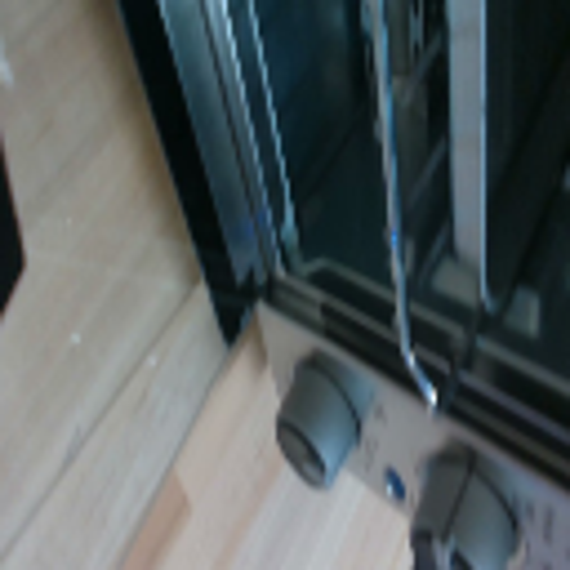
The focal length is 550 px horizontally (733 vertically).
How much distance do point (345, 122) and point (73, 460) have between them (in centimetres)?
15.4

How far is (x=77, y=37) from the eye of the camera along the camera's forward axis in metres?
0.170

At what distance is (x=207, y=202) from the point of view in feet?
0.651

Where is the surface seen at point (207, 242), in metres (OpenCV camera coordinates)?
(-0.029, -0.011, 0.204)

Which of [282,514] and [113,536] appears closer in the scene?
[113,536]

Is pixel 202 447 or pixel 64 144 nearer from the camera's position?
pixel 64 144

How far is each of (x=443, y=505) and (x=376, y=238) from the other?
7.9 centimetres

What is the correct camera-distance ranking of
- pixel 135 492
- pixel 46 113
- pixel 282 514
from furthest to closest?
pixel 282 514, pixel 135 492, pixel 46 113

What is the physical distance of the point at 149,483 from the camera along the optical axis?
239 mm

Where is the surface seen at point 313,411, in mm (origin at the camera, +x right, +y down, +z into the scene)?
(11, 38, 219)

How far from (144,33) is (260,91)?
5.0 cm

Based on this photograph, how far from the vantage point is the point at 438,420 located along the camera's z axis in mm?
189

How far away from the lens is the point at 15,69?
158mm

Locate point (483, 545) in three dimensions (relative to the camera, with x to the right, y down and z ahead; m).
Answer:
(0.064, 0.063, 0.180)

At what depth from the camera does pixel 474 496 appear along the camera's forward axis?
0.183 metres

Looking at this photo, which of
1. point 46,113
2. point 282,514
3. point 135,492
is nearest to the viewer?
point 46,113

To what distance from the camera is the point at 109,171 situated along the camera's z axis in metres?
0.189

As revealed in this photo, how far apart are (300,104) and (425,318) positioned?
0.083 meters

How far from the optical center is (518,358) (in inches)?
7.01

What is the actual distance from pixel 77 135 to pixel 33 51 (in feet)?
0.077

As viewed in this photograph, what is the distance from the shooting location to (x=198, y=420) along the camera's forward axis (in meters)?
0.257

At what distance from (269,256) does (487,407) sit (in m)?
0.095
